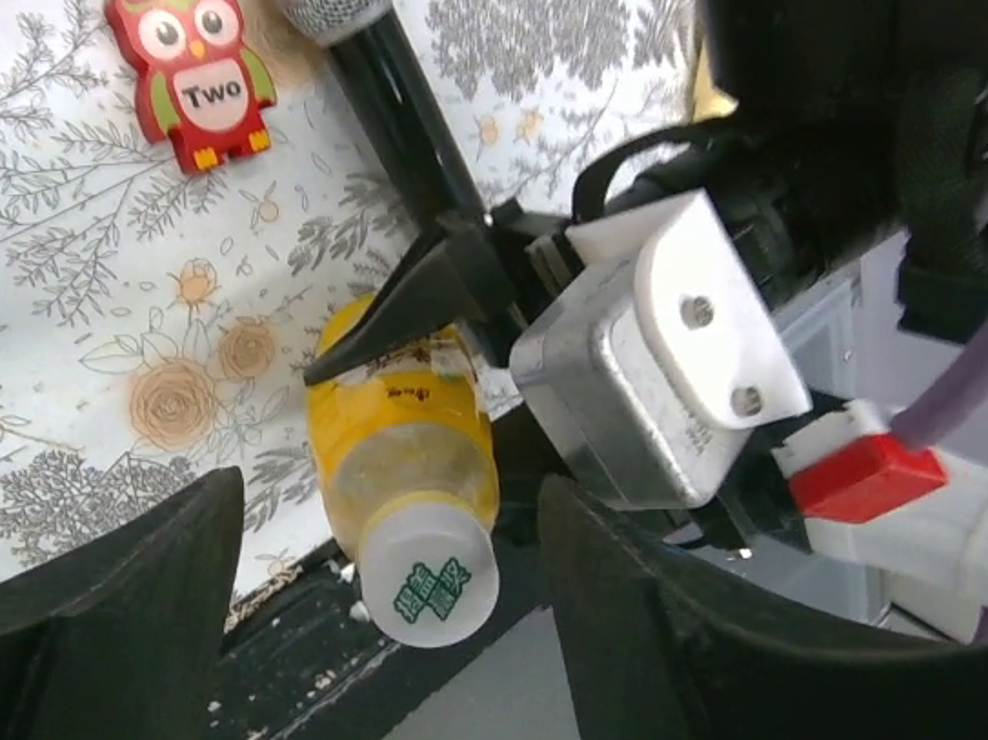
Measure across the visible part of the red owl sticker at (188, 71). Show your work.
True span ≈ 4.8 cm
Opposite edges: (137, 88), (249, 51)
Span in the image = √((249 - 137)² + (88 - 51)²) = 118 px
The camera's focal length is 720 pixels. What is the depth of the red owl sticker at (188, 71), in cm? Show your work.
Depth = focal length · true span / span in the image = 720 · 4.8 / 118 = 29.3 cm
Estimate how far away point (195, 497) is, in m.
0.13
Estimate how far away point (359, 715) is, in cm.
42.1
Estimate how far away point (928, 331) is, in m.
0.19
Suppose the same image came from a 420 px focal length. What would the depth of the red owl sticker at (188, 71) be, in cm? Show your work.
Depth = focal length · true span / span in the image = 420 · 4.8 / 118 = 17.1 cm
